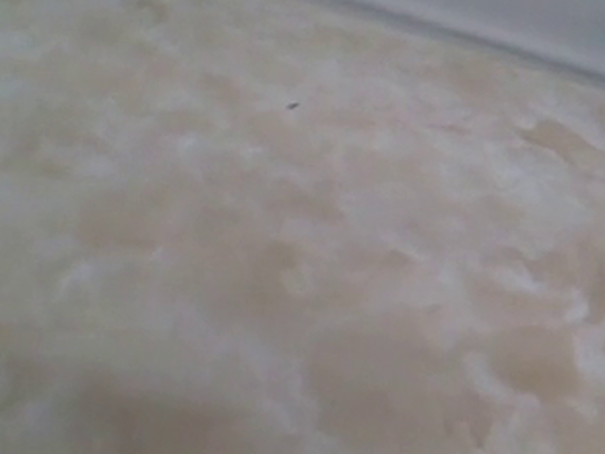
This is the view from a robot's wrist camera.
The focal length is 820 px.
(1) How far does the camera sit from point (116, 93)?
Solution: about 14.6 inches
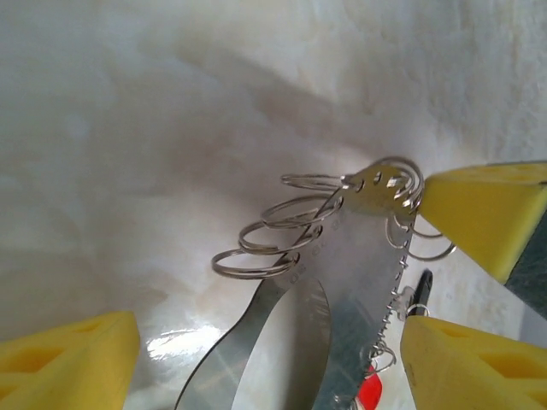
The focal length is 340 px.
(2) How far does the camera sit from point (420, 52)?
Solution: about 8.6 inches
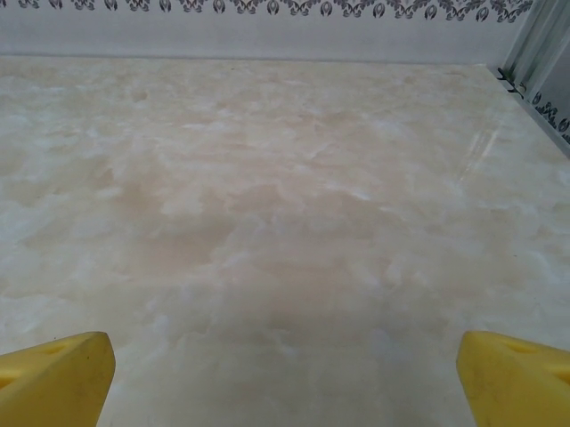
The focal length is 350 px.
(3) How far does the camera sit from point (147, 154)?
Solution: about 10.7 inches
